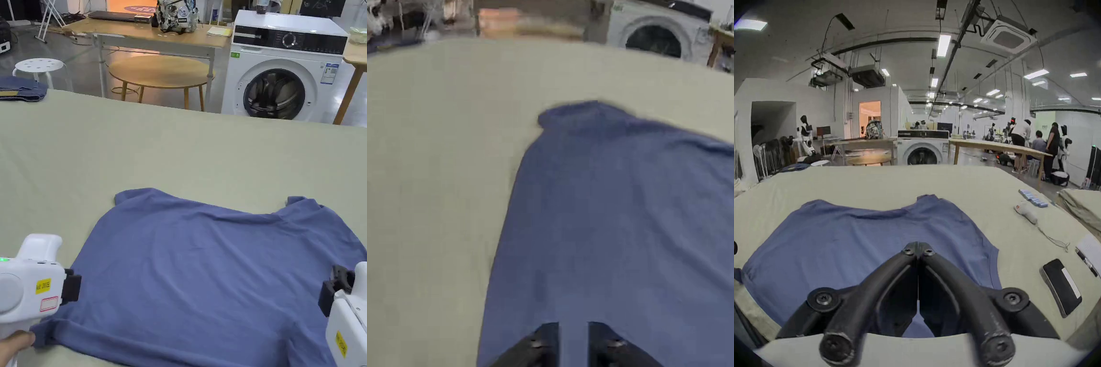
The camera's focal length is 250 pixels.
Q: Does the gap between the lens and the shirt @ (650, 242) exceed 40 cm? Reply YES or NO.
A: NO
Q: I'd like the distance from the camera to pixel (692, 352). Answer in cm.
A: roughly 16.7 cm
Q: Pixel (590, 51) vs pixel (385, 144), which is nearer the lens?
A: pixel (385, 144)
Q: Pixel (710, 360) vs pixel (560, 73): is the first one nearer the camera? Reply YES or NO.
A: YES
